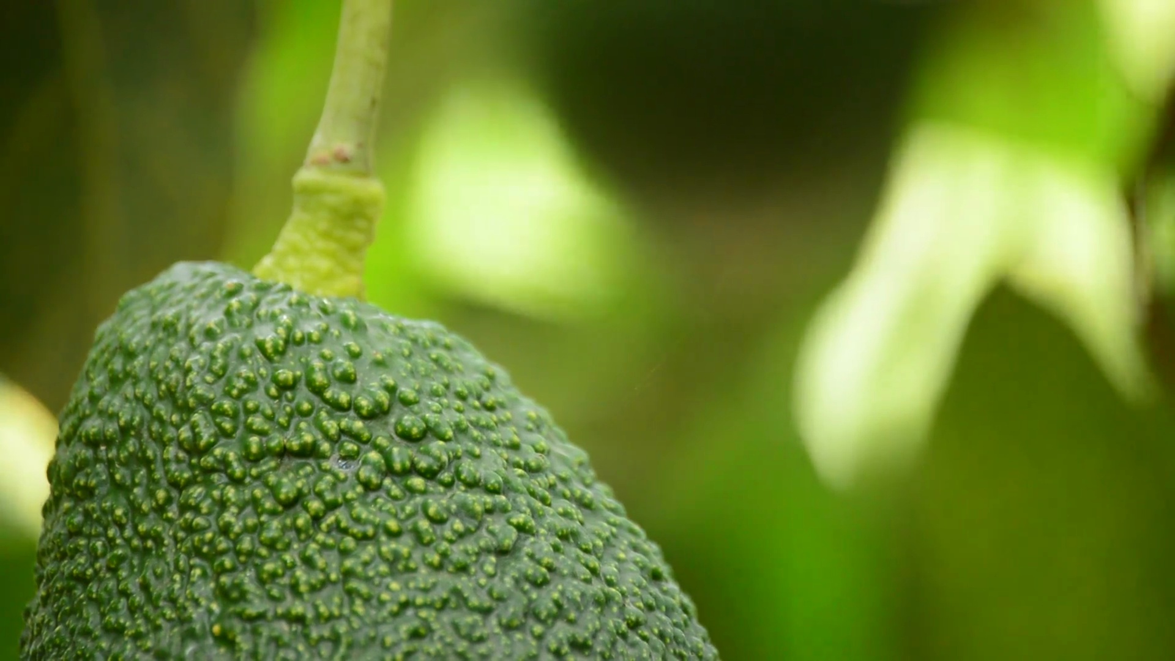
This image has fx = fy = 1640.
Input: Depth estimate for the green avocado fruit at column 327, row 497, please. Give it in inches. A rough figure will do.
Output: 7 in
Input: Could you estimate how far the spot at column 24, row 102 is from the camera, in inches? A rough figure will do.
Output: 10 in
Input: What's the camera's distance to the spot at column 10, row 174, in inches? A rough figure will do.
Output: 10 in
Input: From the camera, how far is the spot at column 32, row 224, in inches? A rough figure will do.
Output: 10 in
